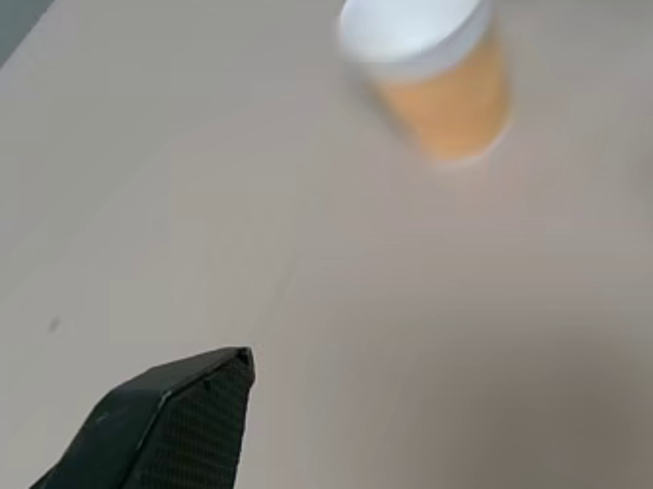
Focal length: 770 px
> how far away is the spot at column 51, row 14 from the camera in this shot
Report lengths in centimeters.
Roughly 73.8 centimeters.
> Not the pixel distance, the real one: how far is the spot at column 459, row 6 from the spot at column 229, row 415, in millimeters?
Around 318 millimeters, point to point.
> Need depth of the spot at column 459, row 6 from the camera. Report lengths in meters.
Approximately 0.373 meters.
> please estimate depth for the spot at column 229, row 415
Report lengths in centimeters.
About 9.5 centimeters from the camera.
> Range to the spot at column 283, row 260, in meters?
It's about 0.427 meters away.
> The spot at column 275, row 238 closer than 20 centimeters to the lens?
no
